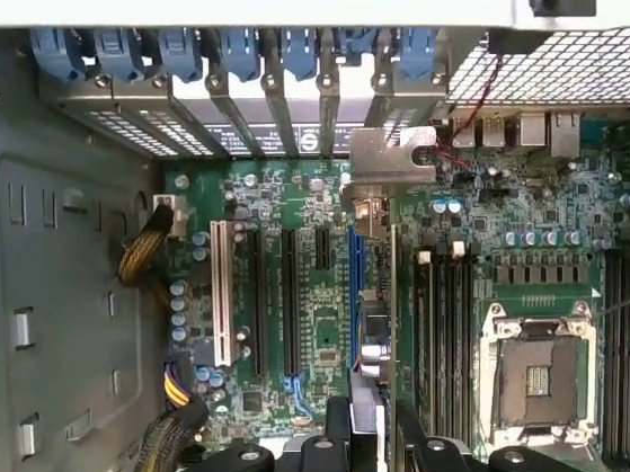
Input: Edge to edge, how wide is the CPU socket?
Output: 7.6 cm
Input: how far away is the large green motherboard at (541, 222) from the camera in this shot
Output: 27.7 cm
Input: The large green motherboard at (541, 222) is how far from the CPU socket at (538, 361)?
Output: 8.8 cm
